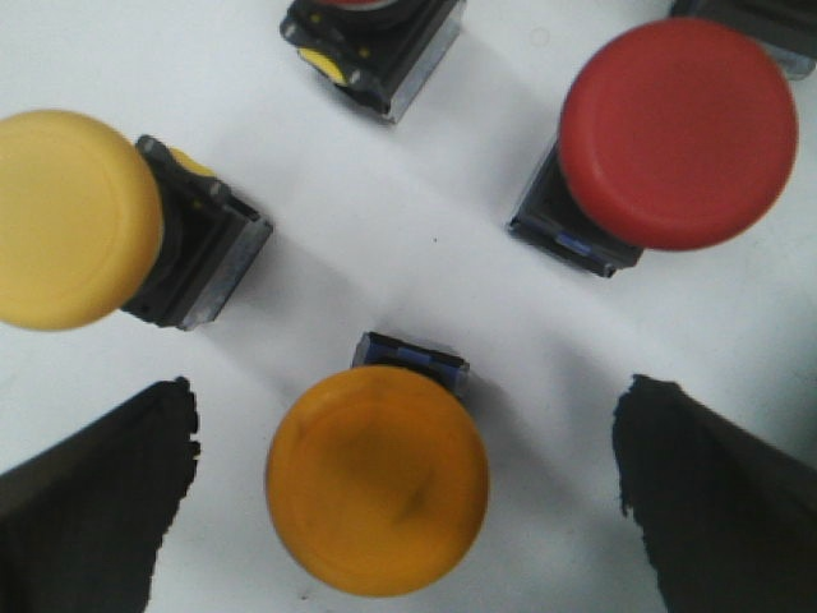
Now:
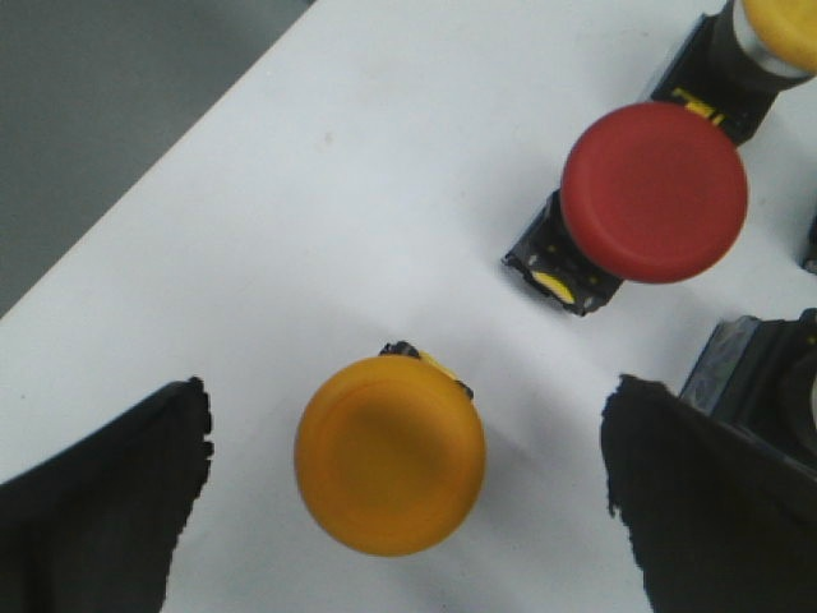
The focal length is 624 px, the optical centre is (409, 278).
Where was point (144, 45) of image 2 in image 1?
out of view
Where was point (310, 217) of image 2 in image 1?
[100, 35]
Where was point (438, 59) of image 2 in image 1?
out of view
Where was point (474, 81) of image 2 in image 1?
out of view
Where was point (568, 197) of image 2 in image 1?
moved
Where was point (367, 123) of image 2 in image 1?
out of view
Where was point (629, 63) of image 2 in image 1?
out of view
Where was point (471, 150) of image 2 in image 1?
out of view
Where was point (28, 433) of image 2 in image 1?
out of view
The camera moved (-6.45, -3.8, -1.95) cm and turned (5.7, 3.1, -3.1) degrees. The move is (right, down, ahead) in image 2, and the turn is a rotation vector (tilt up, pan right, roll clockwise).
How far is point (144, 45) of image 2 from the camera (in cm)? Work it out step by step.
Match in image 1: out of view, so can't triangulate
Depth: about 100.9 cm
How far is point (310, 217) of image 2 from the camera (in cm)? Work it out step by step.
Match in image 1: (100, 35)
Lens distortion: small
With the camera's turn undone = (100, 35) rotated by (-5.7, -3.1, 3.1) degrees = (80, 82)
Parallax in x = 80 - 310 = -230 px
Pixels from centre = 80 - 409 = -329 px
Depth = (focal length * move right - pixels from centre * move ahead) / parallax = (624 * (-6.45) - (-329) * (-1.95)) / (-230) = (-4024.8 - 641.55) / (-230) = -4666.35 / (-230) = 20.3 cm
